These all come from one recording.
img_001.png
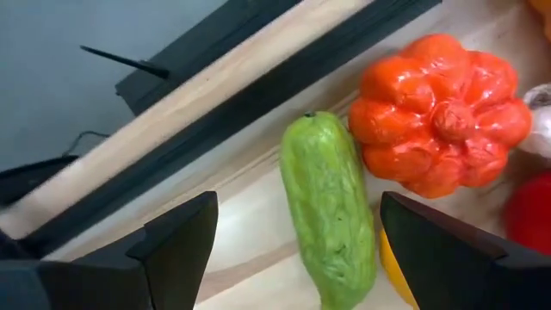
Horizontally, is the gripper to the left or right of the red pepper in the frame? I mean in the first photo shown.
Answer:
Left
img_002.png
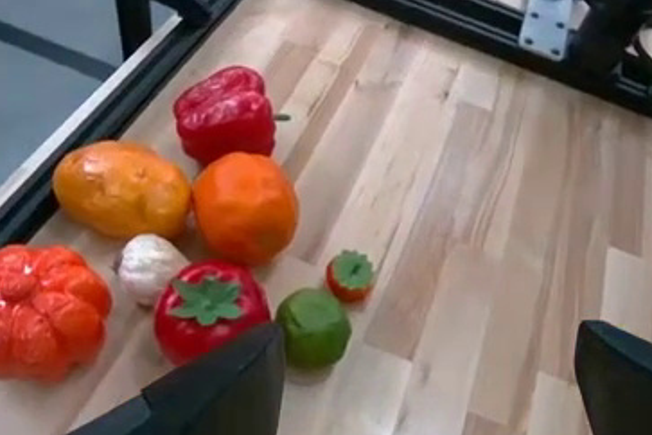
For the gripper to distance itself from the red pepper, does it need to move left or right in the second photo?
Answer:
Right
